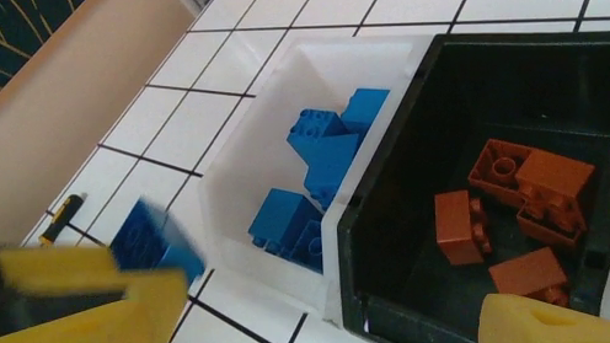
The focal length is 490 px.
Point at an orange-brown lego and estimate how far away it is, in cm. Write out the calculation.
Pixel: (463, 239)
Opposite edges: (456, 192), (466, 263)
Span in the image = √((466 - 456)² + (263 - 192)²) = 72 px
Actual span ≈ 4.1 cm
Distance = focal length · actual span / span in the image = 490 · 4.1 / 72 = 27.9 cm
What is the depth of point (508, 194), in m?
0.28
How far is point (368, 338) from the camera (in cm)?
25.8
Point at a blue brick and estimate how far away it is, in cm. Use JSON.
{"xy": [150, 241], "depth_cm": 23.6}
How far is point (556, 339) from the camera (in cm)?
7.0
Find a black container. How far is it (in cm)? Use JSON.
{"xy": [563, 94], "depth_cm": 27.7}
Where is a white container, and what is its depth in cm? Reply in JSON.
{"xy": [317, 75], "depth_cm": 39.0}
